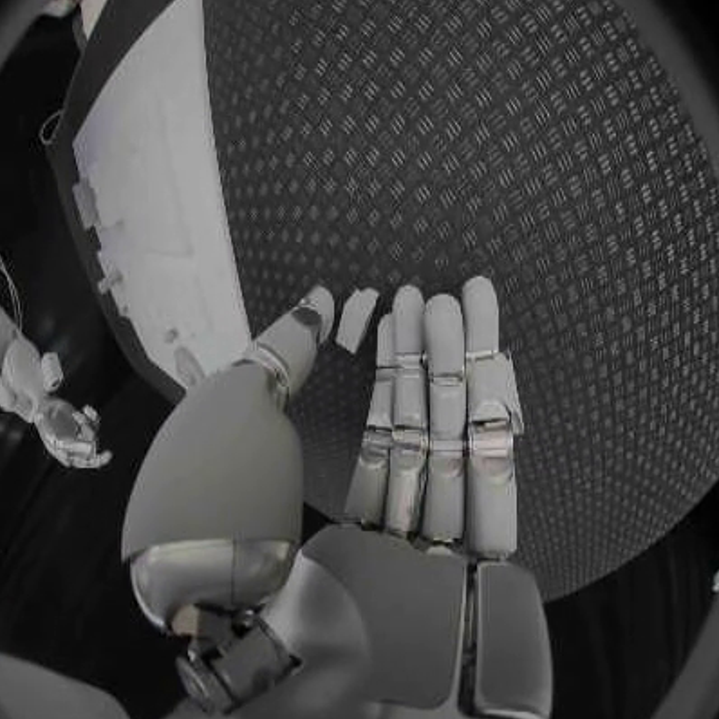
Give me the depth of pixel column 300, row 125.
approx. 4.1in
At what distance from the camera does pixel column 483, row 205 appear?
approx. 3.7in
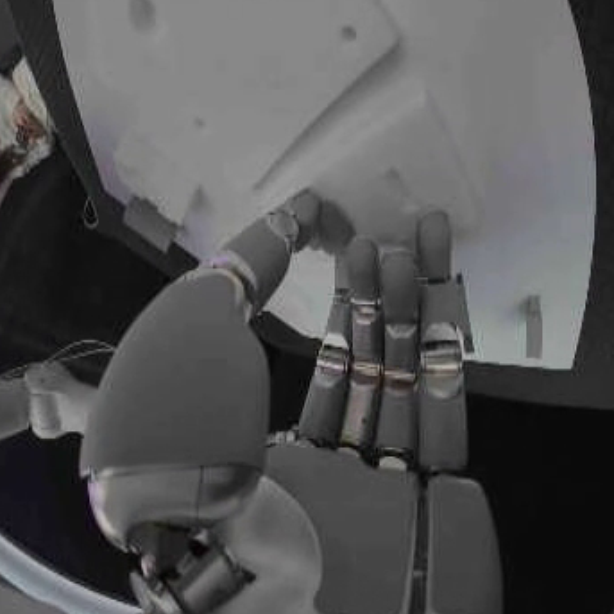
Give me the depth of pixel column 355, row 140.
approx. 3.5in
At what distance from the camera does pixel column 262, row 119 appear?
approx. 3.6in
